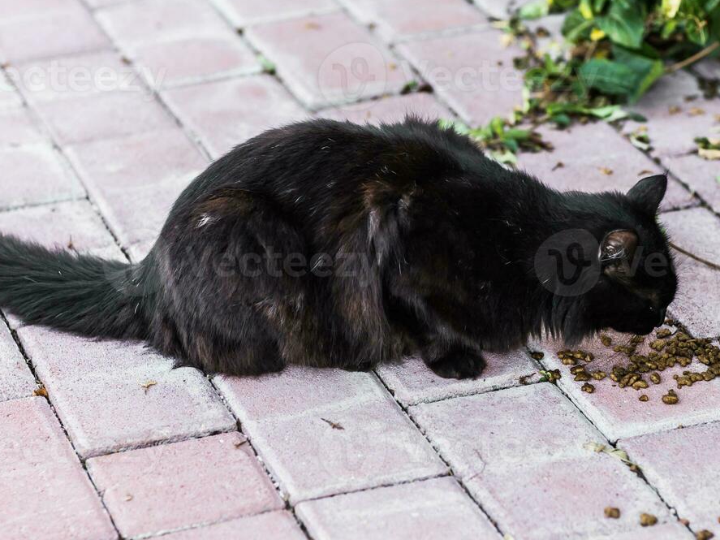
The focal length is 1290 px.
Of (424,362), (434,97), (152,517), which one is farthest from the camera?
(434,97)

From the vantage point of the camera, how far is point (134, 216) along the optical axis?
4193 mm

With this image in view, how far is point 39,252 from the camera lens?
3.74m

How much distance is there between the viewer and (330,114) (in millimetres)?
4754

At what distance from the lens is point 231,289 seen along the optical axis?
11.0 ft

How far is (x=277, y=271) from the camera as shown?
335 centimetres

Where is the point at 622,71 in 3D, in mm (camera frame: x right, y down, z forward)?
(976, -740, 4782)

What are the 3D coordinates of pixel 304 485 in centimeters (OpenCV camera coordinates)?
(-13, 52, 313)

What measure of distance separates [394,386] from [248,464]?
51 centimetres

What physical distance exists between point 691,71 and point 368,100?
1.30 m

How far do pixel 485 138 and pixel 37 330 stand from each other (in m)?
1.73

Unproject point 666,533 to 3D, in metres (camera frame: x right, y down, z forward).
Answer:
(0.70, 0.61, 2.94)

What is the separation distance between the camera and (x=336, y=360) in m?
3.53

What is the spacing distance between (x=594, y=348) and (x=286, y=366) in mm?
868

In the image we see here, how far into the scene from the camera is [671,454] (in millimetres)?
3197

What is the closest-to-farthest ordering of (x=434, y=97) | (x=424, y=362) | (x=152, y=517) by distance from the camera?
(x=152, y=517) < (x=424, y=362) < (x=434, y=97)

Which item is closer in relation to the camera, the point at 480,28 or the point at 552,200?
the point at 552,200

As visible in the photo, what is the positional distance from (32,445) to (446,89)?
229 centimetres

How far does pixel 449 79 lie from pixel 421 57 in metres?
0.21

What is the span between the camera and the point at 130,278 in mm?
3606

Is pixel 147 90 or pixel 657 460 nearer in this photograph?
pixel 657 460

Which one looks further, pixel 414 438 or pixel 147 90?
pixel 147 90

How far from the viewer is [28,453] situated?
10.6ft
